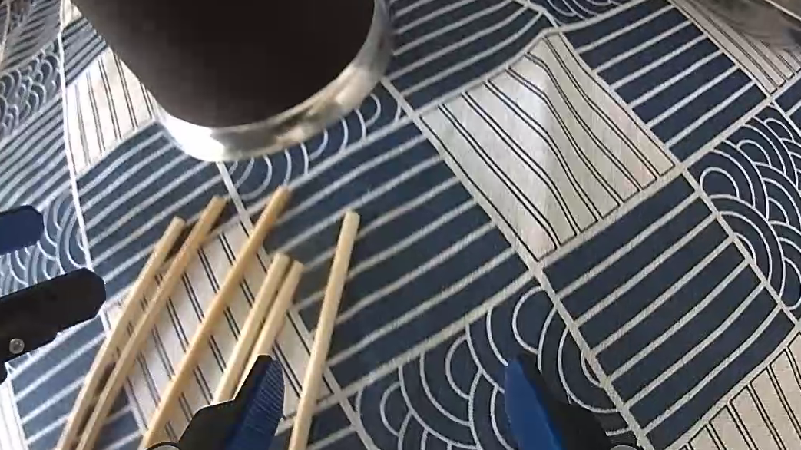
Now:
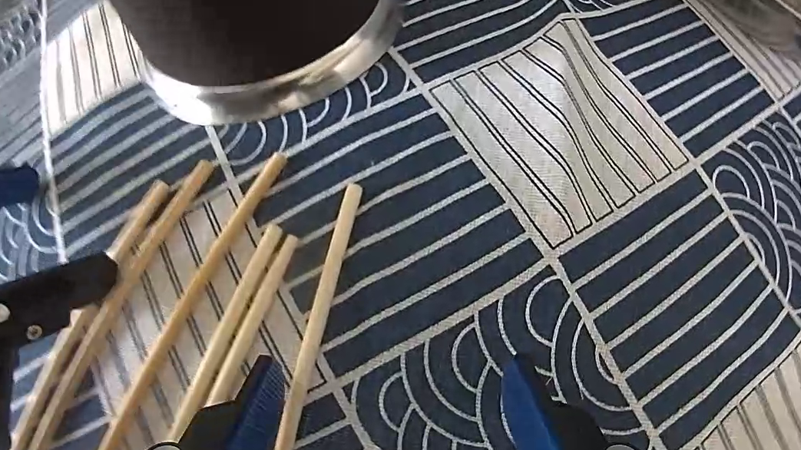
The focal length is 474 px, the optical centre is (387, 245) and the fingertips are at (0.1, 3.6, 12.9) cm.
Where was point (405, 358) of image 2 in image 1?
[403, 369]
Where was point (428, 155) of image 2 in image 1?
[419, 180]
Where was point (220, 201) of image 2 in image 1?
[233, 233]
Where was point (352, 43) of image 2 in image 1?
[346, 74]
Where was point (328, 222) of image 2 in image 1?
[330, 247]
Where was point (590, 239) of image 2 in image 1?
[574, 250]
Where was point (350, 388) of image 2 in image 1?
[354, 398]
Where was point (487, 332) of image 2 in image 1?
[478, 343]
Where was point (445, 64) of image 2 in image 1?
[434, 90]
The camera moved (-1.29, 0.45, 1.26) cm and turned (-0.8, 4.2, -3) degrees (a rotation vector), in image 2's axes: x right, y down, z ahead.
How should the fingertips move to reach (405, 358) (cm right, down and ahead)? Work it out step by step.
In image 1: (403, 369)
Lens distortion: small
Without the rotation = (403, 369) rotated by (0.8, -4.2, 3) degrees = (362, 362)
Parallax in x = 362 - 405 = -43 px
Pixels from centre = 362 - 387 = -25 px
Depth = (focal length · move right - pixels from centre · move ahead) / parallax = (474 · (-1.29) - (-25) · 1.26) / (-43) = (-611.46 - (-31.5)) / (-43) = -579.96 / (-43) = 13.5 cm
Right of the camera = (x - centre x) · depth / focal length = (405 - 387) · 13.5 / 474 = 0.5 cm
Down from the camera = (y - centre y) · depth / focal length = (358 - 245) · 13.5 / 474 = 3.2 cm
Offset = (right, down, depth) - fingertips = (0.5, 3.2, 13.5) - (0.1, 3.6, 12.9) = (0.4, -0.4, 0.6) cm
If I closed now, would that point be between the fingertips? maybe
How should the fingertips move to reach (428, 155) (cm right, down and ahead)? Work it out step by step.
In image 1: (419, 180)
Lens distortion: small
Without the rotation = (419, 180) rotated by (0.8, -4.2, 3) degrees = (388, 174)
Parallax in x = 388 - 428 = -40 px
Pixels from centre = 388 - 387 = 1 px
Depth = (focal length · move right - pixels from centre · move ahead) / parallax = (474 · (-1.29) - 1 · 1.26) / (-40) = (-611.46 - 1.26) / (-40) = -612.72 / (-40) = 15.3 cm
Right of the camera = (x - centre x) · depth / focal length = (428 - 387) · 15.3 / 474 = 1.3 cm
Down from the camera = (y - centre y) · depth / focal length = (155 - 245) · 15.3 / 474 = -2.9 cm
Offset = (right, down, depth) - fingertips = (1.3, -2.9, 15.3) - (0.1, 3.6, 12.9) = (1.2, -6.5, 2.4) cm
If I closed now, would that point be between the fingertips? no
